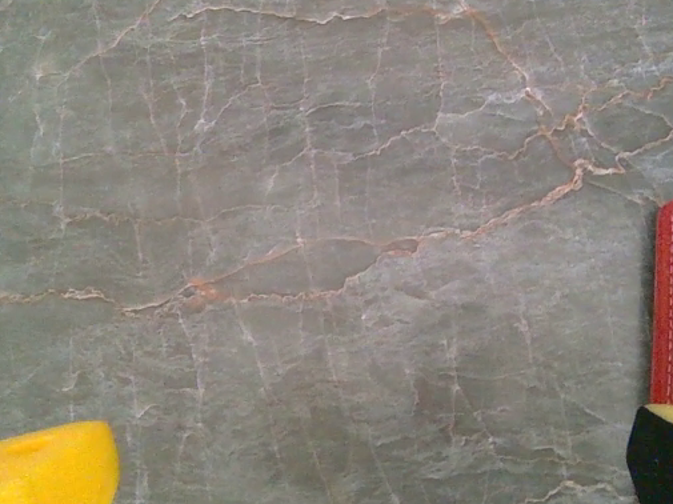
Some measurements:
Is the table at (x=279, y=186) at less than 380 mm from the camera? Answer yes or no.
yes

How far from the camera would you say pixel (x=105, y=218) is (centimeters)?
18.2 cm

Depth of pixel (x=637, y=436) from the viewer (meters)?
0.088 m

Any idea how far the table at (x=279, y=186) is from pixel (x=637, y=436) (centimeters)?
12.2 cm

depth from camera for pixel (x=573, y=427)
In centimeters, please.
14.3 cm

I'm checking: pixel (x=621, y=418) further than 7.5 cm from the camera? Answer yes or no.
yes

